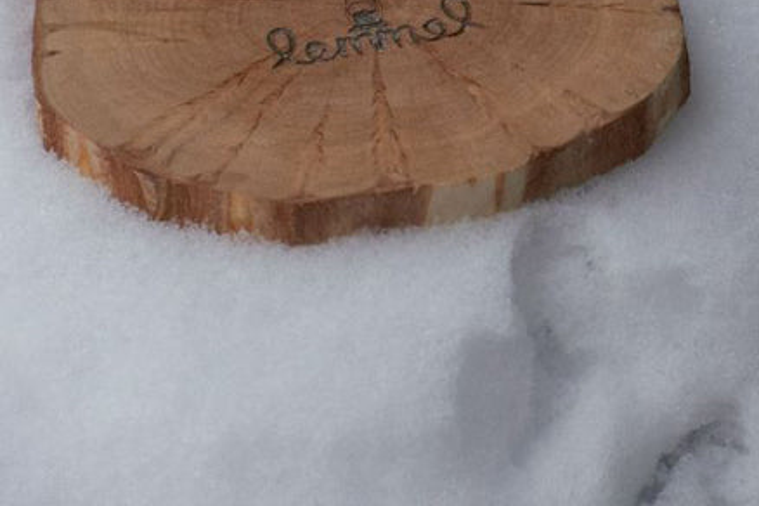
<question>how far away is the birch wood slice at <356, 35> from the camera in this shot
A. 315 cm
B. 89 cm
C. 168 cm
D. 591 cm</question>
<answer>B. 89 cm</answer>
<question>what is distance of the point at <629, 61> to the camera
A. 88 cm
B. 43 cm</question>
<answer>A. 88 cm</answer>
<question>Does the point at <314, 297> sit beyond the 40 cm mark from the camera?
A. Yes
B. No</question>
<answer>A. Yes</answer>
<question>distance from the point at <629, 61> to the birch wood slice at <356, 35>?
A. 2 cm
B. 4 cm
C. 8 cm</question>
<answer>C. 8 cm</answer>
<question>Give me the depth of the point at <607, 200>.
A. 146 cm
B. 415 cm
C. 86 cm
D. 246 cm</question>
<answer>C. 86 cm</answer>
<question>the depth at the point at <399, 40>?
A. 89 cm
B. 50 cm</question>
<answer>A. 89 cm</answer>
